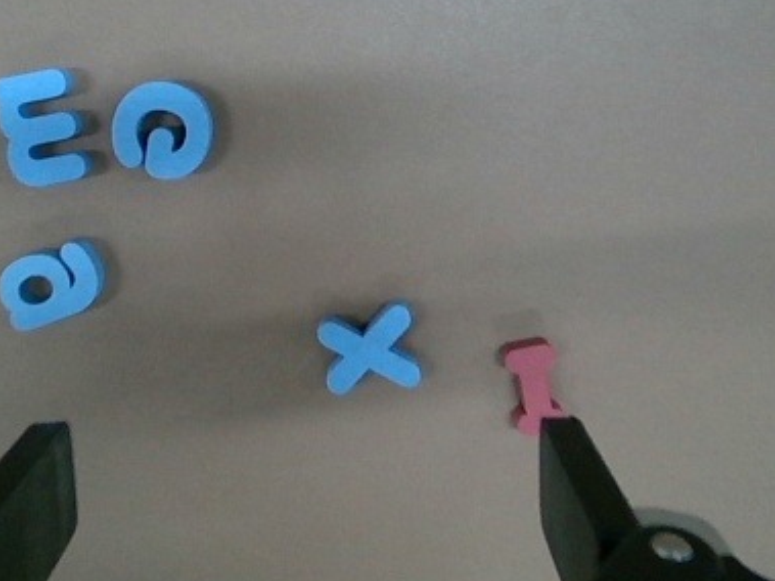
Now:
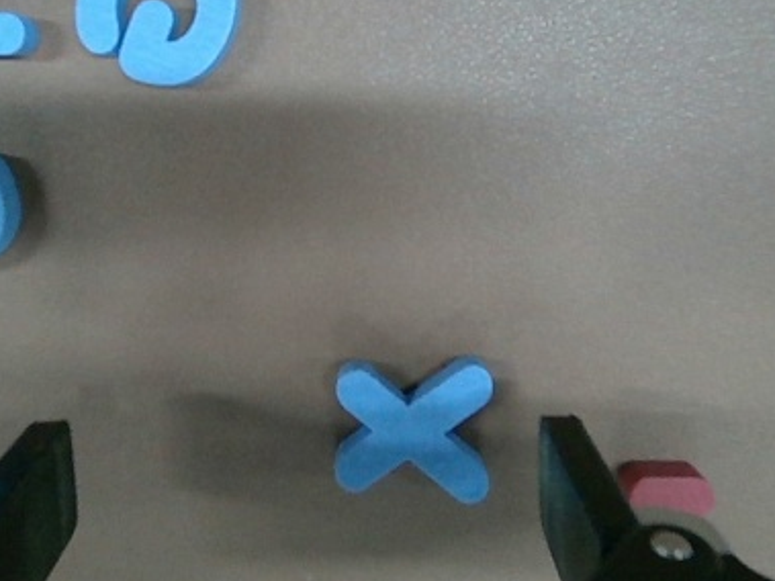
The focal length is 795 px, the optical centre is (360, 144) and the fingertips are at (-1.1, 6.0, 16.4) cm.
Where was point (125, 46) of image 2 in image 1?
[147, 159]
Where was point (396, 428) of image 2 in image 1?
[358, 351]
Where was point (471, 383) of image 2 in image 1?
[398, 316]
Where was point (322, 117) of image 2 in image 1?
[277, 177]
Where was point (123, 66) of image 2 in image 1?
[148, 171]
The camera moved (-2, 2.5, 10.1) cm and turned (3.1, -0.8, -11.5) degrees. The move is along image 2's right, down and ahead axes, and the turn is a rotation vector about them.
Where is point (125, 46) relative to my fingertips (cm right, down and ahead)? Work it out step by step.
Same point in image 1: (147, 159)
Lens distortion: small
With the camera's turn undone = (147, 159) rotated by (-3.1, 0.8, 11.5) degrees = (156, 160)
Shift in y = 160 - 46 = 114 px
Pixels from centre = 160 - 144 = 16 px
Depth = (focal length * move down - pixels from centre * move ahead) / shift = (795 * 2.5 - 16 * 10.1) / 114 = (1987.5 - 161.6) / 114 = 1825.9 / 114 = 16.0 cm
Right of the camera = (x - centre x) * depth / focal length = (125 - 360) * 16.0 / 795 = -4.7 cm
Down from the camera = (y - centre y) * depth / focal length = (46 - 144) * 16.0 / 795 = -2.0 cm
Offset = (right, down, depth) - fingertips = (-4.7, -2.0, 16.0) - (-1.1, 6.0, 16.4) = (-3.6, -8.0, -0.4) cm
Would the fingertips close on that exact spot? no
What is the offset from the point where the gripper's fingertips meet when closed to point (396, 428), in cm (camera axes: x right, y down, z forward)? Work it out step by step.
Same point in image 1: (358, 351)
Lens distortion: small
With the camera's turn undone = (358, 351) rotated by (-3.1, 0.8, 11.5) degrees = (323, 394)
Shift in x = 323 - 396 = -73 px
Pixels from centre = 323 - 360 = -37 px
Depth = (focal length * move right - pixels from centre * move ahead) / shift = (795 * (-2) - (-37) * 10.1) / (-73) = (-1590 - (-373.7)) / (-73) = -1216.3 / (-73) = 16.7 cm
Right of the camera = (x - centre x) * depth / focal length = (396 - 360) * 16.7 / 795 = 0.8 cm
Down from the camera = (y - centre y) * depth / focal length = (428 - 144) * 16.7 / 795 = 6.0 cm
Offset = (right, down, depth) - fingertips = (0.8, 6.0, 16.7) - (-1.1, 6.0, 16.4) = (1.9, 0.0, 0.3) cm
Would the fingertips close on that exact spot? yes
